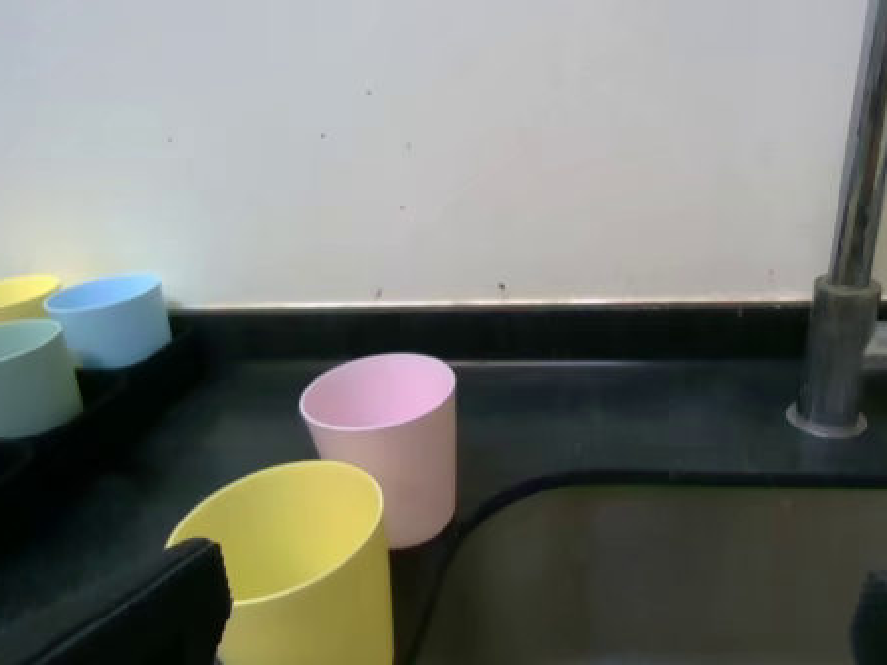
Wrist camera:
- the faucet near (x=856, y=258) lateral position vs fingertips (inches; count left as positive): -6.8
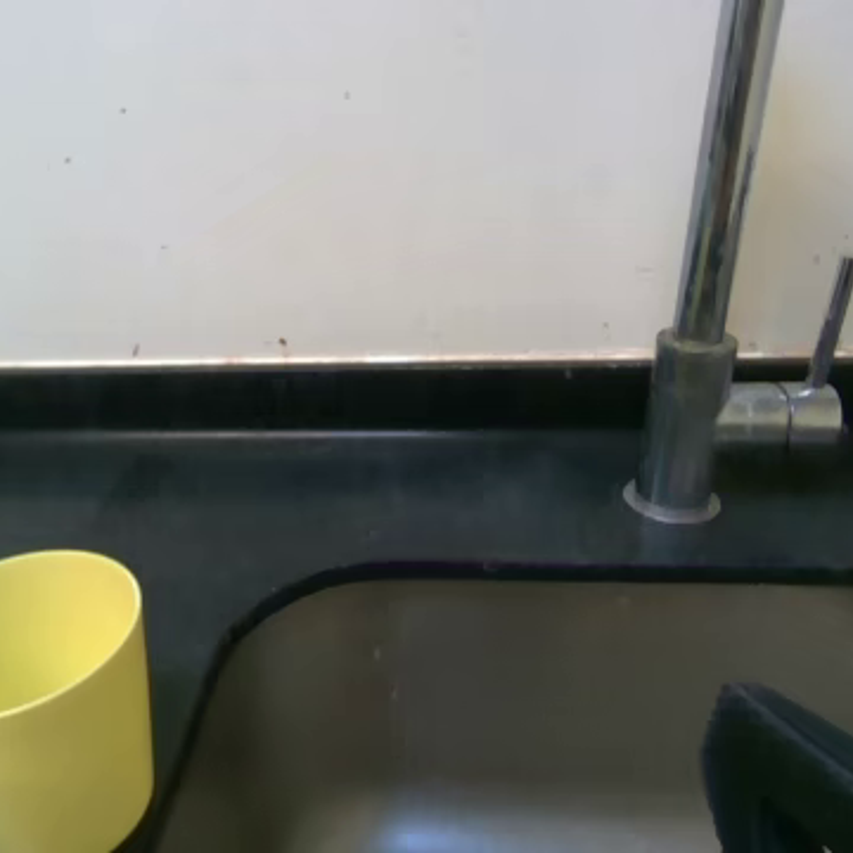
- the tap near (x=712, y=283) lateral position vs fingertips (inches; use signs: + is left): -6.8
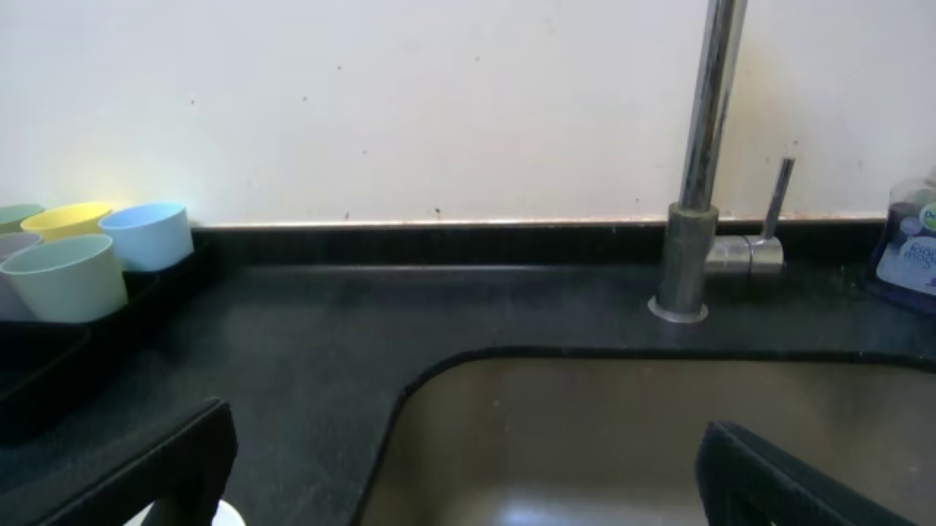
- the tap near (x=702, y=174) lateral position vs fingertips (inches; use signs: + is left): -6.8
